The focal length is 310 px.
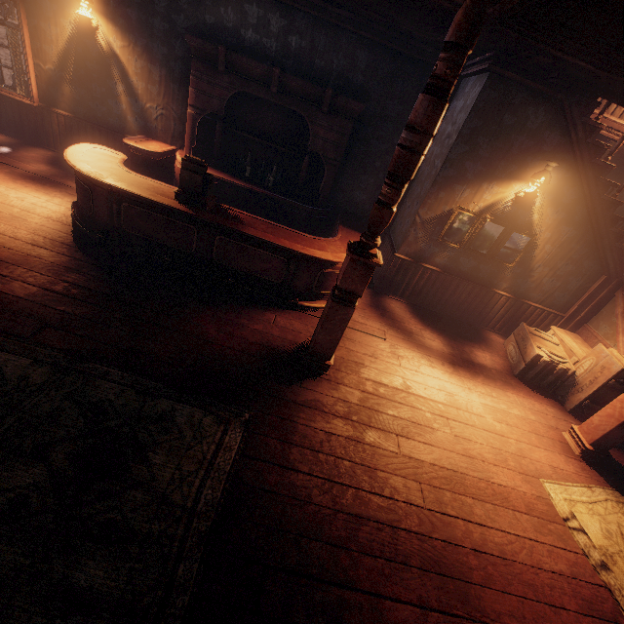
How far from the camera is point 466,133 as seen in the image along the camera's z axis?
15.7 feet

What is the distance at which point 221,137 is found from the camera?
6062mm

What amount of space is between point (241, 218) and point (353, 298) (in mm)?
2299

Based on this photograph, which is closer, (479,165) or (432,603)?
(432,603)

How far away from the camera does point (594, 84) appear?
4.00m

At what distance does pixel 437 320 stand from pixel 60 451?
232 inches

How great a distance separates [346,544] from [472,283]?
202 inches

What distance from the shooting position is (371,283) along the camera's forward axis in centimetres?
661

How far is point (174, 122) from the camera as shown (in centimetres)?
631

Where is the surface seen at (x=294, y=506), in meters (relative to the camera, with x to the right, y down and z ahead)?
(-0.14, 1.64, 2.63)

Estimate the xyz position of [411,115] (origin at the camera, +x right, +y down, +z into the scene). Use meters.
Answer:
(0.81, -1.59, 2.53)

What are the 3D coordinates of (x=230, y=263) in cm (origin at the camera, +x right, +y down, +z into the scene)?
(-122, -72, 467)

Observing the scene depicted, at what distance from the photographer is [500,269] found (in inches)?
231

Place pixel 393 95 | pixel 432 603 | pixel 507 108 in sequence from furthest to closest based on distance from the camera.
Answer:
1. pixel 393 95
2. pixel 507 108
3. pixel 432 603

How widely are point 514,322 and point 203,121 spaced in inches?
294

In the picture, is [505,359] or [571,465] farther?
[505,359]

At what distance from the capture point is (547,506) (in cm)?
345

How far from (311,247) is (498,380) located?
3775 mm

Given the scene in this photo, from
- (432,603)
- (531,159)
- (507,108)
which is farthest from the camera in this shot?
(531,159)

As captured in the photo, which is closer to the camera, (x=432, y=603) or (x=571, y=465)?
(x=432, y=603)

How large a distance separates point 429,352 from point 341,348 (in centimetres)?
166

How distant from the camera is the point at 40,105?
6.39 m

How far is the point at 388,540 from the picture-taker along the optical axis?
264 centimetres
